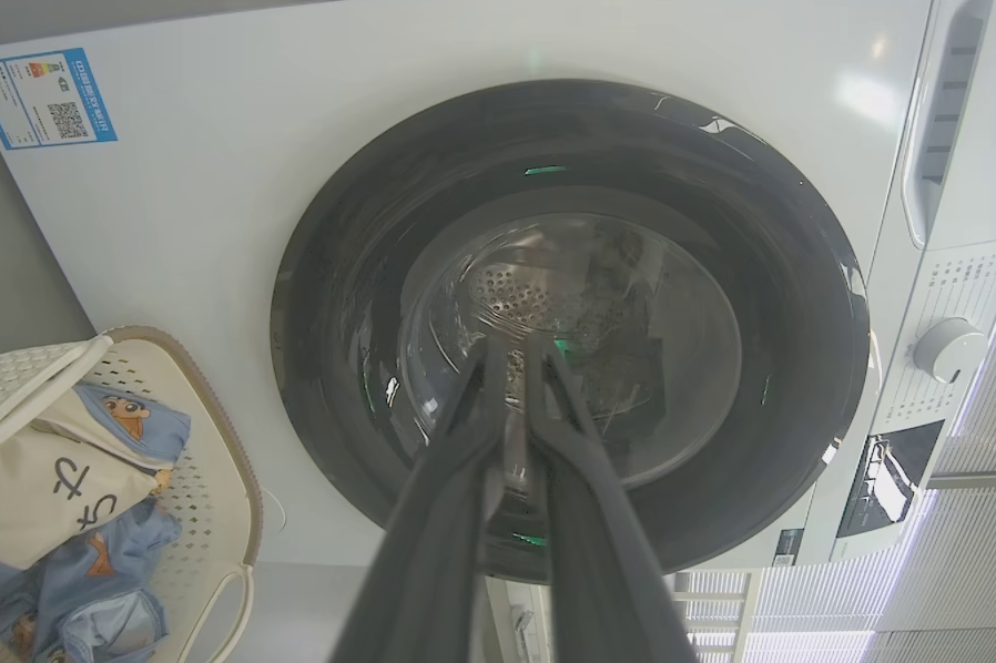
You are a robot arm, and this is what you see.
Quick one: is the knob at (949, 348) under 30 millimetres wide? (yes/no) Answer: no
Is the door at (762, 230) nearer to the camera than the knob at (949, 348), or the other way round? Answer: I'd say the door.
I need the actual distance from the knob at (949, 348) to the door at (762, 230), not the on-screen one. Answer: roughly 232 millimetres
